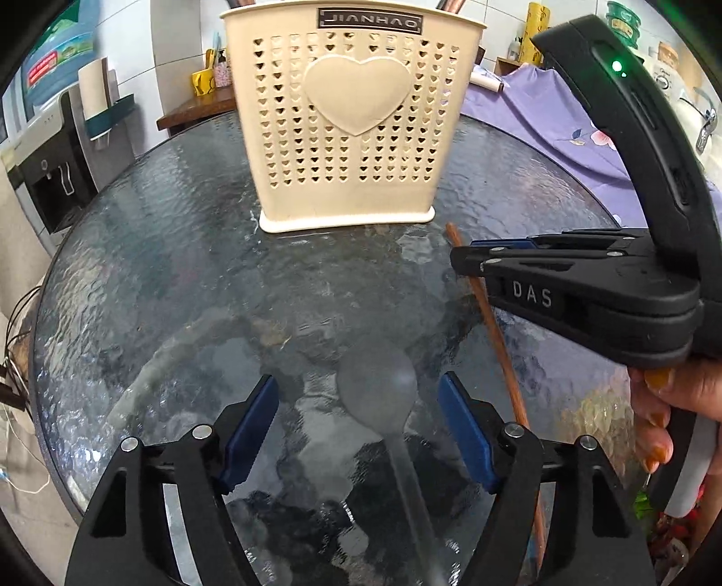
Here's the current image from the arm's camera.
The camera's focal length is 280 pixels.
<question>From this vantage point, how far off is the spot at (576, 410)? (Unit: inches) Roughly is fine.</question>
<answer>5 inches</answer>
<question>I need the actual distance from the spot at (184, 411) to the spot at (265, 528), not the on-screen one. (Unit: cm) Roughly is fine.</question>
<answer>7 centimetres</answer>
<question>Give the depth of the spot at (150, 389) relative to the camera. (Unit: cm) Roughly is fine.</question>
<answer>11 centimetres</answer>
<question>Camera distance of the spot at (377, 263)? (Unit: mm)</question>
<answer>176 millimetres</answer>
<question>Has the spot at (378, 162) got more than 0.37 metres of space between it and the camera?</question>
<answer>no</answer>
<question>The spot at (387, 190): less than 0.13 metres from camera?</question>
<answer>no</answer>
